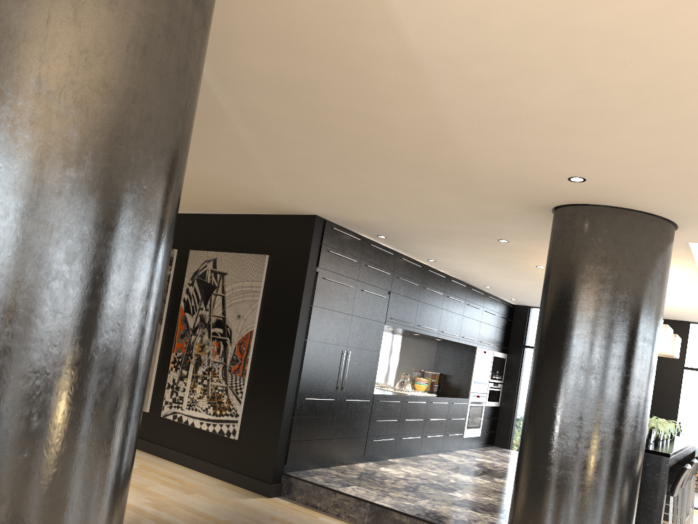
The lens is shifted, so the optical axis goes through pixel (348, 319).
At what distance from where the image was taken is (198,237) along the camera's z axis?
672 cm

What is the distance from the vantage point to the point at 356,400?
21.9 feet

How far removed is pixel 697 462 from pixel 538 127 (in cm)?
525

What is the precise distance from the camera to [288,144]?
385cm

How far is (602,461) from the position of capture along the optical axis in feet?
13.0

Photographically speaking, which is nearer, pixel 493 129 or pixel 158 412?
pixel 493 129

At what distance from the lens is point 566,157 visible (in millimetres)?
3286

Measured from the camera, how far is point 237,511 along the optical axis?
16.7 ft

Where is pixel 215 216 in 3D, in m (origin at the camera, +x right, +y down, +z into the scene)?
(-1.47, -1.13, 6.61)

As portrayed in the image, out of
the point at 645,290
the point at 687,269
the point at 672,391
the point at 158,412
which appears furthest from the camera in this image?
the point at 672,391

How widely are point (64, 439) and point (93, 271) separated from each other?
296 millimetres

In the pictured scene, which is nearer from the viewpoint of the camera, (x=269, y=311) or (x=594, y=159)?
(x=594, y=159)

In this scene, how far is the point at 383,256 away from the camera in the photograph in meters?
6.87

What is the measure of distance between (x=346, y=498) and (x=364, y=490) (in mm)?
317

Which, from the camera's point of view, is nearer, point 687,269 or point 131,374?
point 131,374

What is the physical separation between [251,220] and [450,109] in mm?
3707

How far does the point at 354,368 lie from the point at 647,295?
3.30m

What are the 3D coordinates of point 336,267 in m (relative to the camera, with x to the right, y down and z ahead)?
(-0.13, -0.54, 6.14)

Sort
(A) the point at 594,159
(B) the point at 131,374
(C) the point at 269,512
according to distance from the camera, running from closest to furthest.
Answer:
(B) the point at 131,374
(A) the point at 594,159
(C) the point at 269,512

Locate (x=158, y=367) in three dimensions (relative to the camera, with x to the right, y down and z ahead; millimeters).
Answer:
(-2156, 539, 6810)

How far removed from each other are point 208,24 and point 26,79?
0.45m

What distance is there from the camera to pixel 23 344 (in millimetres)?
991

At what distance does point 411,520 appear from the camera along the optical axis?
16.5ft
